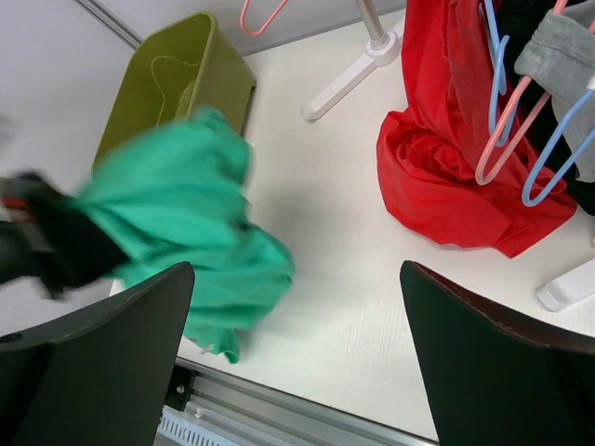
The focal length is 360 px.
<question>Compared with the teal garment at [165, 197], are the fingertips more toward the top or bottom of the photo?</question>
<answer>The fingertips are nearer the bottom of the photo than the teal garment at [165, 197].</answer>
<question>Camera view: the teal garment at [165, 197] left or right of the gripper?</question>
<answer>I'm going with left.</answer>
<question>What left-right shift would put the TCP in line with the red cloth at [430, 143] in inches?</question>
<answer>7.2 in right or so.</answer>
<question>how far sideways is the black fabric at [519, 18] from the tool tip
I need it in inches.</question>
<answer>About 4.9 in right.</answer>
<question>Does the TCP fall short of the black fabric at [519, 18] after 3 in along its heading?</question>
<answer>yes</answer>
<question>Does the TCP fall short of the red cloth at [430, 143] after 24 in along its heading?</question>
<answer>no</answer>
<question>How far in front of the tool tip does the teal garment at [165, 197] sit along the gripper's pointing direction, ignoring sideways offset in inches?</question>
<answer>That'd be 5.6 in.</answer>
